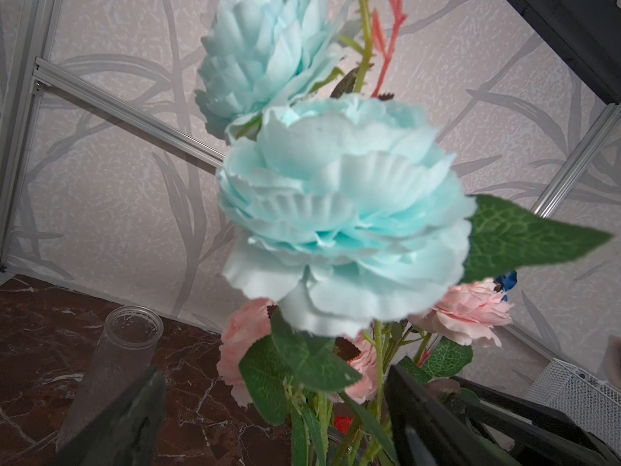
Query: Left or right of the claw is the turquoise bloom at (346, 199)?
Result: right
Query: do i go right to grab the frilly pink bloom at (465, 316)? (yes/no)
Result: yes
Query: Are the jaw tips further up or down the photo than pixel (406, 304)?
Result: down
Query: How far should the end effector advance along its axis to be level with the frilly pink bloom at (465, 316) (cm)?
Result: about 11.6 centimetres
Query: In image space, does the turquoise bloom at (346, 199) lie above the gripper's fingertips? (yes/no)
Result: yes
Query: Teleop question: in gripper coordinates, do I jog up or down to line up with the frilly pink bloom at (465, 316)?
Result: down
